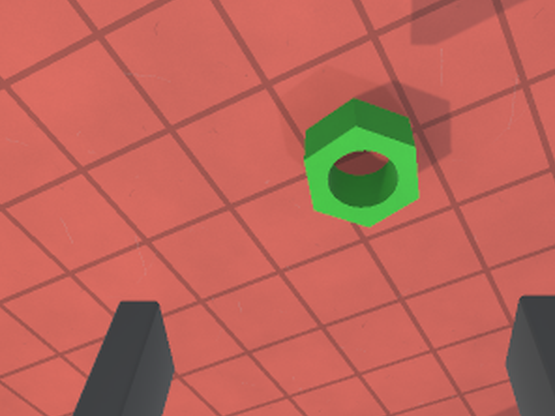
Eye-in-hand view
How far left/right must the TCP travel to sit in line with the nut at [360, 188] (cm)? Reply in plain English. From here, 0.9 cm to the right.
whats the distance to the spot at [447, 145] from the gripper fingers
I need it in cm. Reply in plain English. 11.3 cm.
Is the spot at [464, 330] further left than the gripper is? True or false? false
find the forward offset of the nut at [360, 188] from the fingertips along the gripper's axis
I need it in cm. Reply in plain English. The nut at [360, 188]: 9.6 cm.
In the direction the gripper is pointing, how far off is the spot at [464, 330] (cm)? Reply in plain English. 10.8 cm along the approach axis.
